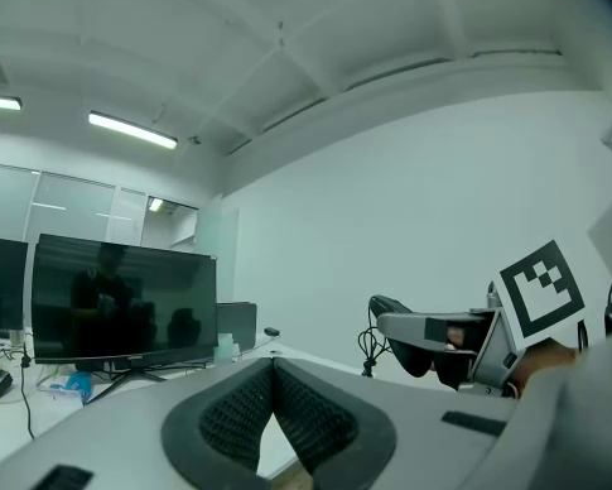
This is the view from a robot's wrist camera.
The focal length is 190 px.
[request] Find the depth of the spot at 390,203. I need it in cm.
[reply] approx. 168 cm
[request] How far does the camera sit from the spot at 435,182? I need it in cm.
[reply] approx. 149 cm
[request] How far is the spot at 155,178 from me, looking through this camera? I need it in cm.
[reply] approx. 272 cm
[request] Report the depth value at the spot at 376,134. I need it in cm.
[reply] approx. 190 cm
